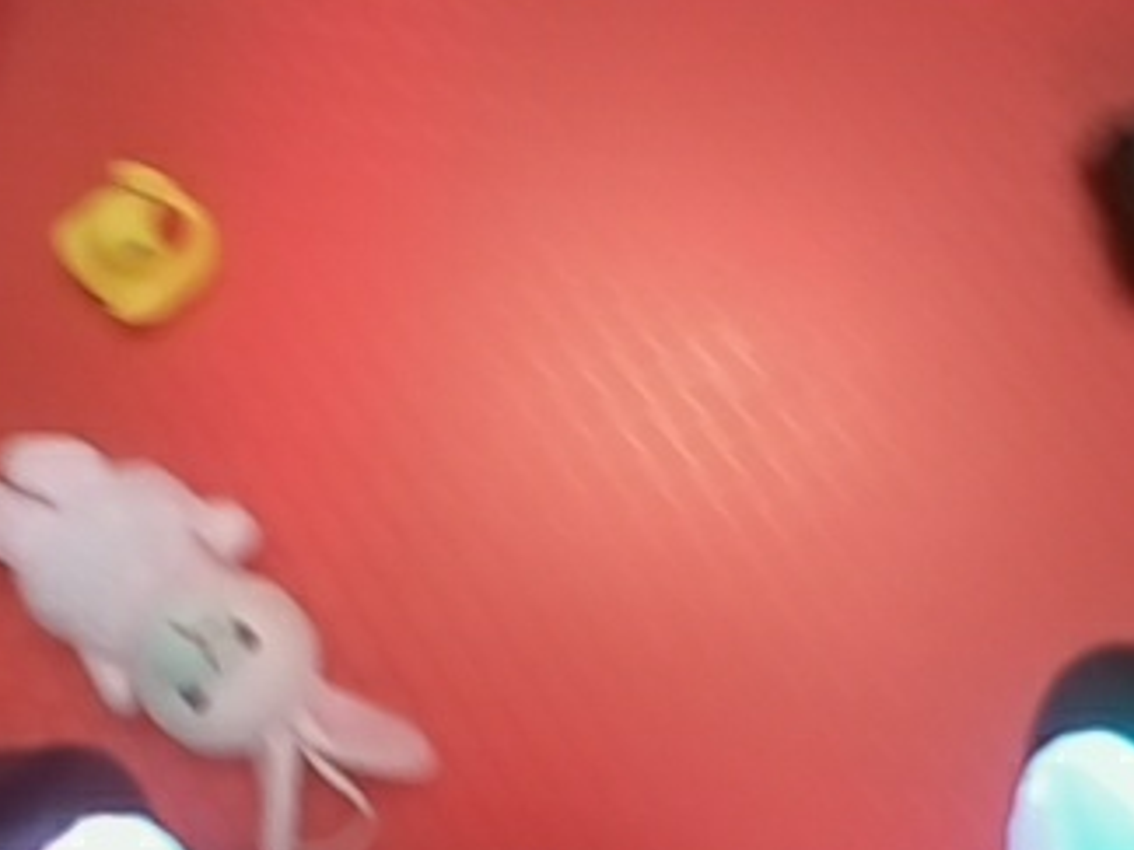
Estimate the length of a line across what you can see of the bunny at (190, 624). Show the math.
Real size ≈ 9.0 cm
Opposite edges: (30, 435), (307, 763)
Size in the image = √((307 - 30)² + (763 - 435)²) = 429 px
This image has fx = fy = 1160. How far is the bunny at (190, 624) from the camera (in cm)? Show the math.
Depth = focal length · real size / size in the image = 1160 · 9.0 / 429 = 24.3 cm
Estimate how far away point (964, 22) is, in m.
0.290
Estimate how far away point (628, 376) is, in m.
0.270
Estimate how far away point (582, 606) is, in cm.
26.0
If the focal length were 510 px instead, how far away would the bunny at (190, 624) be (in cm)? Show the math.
Depth = focal length · real size / size in the image = 510 · 9.0 / 429 = 10.7 cm
